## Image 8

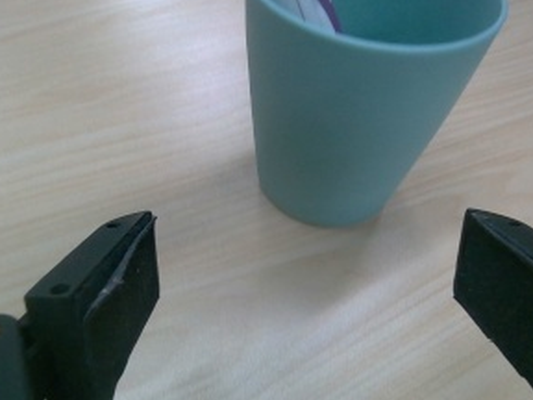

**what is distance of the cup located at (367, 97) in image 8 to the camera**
12.1 cm.

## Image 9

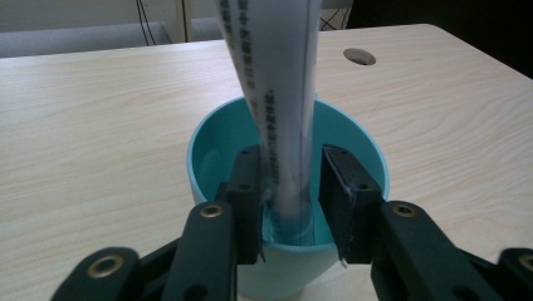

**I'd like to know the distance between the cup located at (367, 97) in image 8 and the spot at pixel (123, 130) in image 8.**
15.0 cm.

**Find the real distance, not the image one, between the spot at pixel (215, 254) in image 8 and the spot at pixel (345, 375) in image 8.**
7.4 cm.

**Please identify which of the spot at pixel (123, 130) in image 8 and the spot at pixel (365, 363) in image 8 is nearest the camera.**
The spot at pixel (365, 363) in image 8.

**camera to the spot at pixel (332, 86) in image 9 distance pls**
33.6 cm.

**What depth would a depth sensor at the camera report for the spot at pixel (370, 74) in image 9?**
36.8 cm.

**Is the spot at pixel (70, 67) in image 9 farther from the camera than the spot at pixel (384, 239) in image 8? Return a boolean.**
True

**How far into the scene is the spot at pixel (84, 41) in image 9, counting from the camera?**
140.8 cm.

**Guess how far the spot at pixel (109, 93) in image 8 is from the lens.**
24.2 cm.

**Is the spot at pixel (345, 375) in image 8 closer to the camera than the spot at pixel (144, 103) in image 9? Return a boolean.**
True

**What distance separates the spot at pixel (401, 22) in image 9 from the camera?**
114.2 cm.

